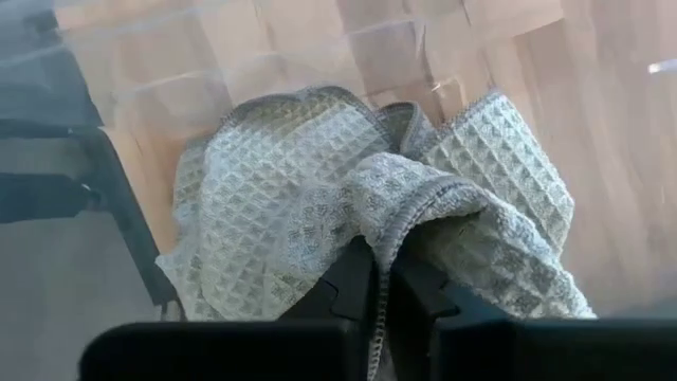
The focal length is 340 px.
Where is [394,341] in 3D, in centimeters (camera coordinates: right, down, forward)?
(1.2, 3.7, 8.5)

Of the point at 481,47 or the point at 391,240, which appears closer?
the point at 391,240

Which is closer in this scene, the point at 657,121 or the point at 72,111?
the point at 657,121

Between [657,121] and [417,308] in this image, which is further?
[657,121]

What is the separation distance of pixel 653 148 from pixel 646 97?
3.4cm

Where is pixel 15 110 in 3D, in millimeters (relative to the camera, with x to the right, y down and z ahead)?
(-242, -59, 249)

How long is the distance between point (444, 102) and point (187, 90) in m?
0.18

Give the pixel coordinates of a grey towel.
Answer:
(316, 181)

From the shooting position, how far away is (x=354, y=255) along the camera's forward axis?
0.09m

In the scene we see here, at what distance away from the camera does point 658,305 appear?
9.60 inches

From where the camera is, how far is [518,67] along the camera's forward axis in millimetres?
222

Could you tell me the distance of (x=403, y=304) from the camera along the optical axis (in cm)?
7.7

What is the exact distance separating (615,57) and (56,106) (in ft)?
1.26

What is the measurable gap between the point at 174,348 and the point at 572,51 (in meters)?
0.27

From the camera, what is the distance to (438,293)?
6.8 centimetres

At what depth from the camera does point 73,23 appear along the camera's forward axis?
0.23 metres

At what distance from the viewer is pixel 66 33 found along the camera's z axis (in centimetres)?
23.6

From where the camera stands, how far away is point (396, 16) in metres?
0.22
